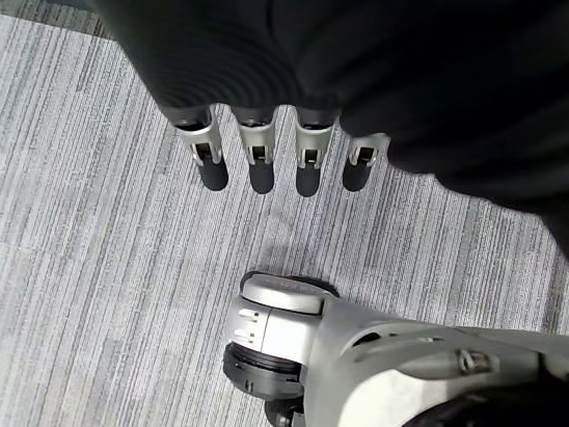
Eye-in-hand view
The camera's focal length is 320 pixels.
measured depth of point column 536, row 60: 7.5 cm
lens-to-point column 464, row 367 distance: 13.7 cm
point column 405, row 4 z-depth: 7.5 cm
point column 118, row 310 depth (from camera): 62.3 cm
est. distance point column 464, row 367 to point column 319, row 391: 11.5 cm
